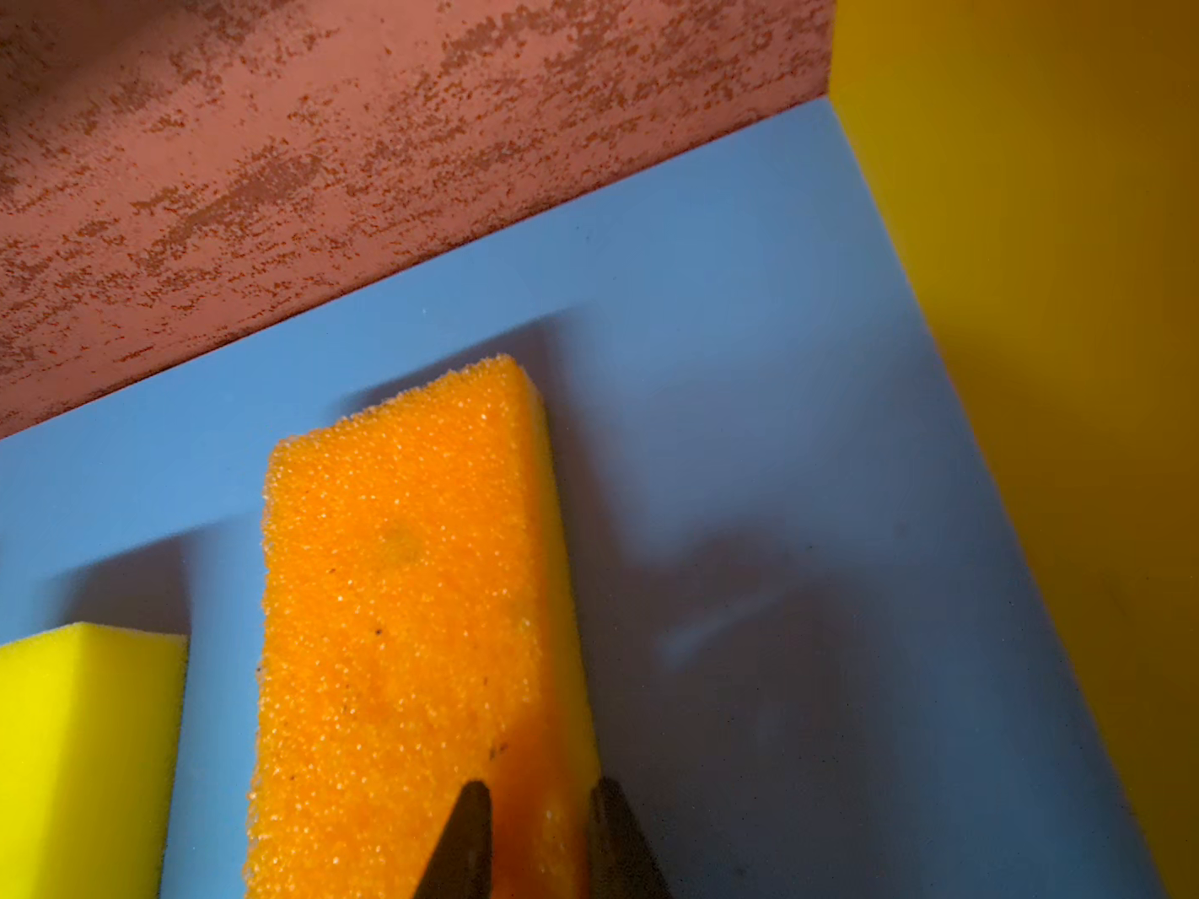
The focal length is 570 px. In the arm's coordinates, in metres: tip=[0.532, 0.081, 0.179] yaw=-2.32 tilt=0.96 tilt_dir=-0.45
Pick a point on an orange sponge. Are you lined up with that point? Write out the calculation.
Orange sponge: at (421, 669)
Going straight down, the gripper lands at: (525, 817)
Error right in the image ≈ -0.018 m
Error up in the image ≈ 0.023 m
Image right, in the arm's axes = (cos(yaw), sin(yaw)) = (cos(-2.32), sin(-2.32)) = (-0.681, -0.732)
Image up, in the arm's axes = (-sin(yaw), cos(yaw)) = (0.732, -0.681)
Move = error right × image right + error up × image up = -0.018 × (-0.681, -0.732) + 0.023 × (0.732, -0.681) = (0.029, -0.002) m
Target = tip + move = (0.532, 0.081) + (0.029, -0.002) = (0.561, 0.079) m
Length of the move = √(0.029² + (-0.002)²) = 0.029 m
Lined up (within 0.02 m)? 0.029 ≥ 0.02, so no
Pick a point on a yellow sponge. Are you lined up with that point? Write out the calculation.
Yellow sponge: at (5, 873)
Going straight down, the gripper lands at: (525, 817)
Error right in the image ≈ -0.112 m
Error up in the image ≈ -0.012 m
Image right, in the arm's axes = (cos(yaw), sin(yaw)) = (cos(-2.32), sin(-2.32)) = (-0.681, -0.732)
Image up, in the arm's axes = (-sin(yaw), cos(yaw)) = (0.732, -0.681)
Move = error right × image right + error up × image up = -0.112 × (-0.681, -0.732) + (-0.012) × (0.732, -0.681) = (0.067, 0.090) m
Target = tip + move = (0.532, 0.081) + (0.067, 0.090) = (0.599, 0.171) m
Length of the move = √(0.067² + 0.090²) = 0.112 m
Lined up (within 0.02 m)? 0.112 ≥ 0.02, so no
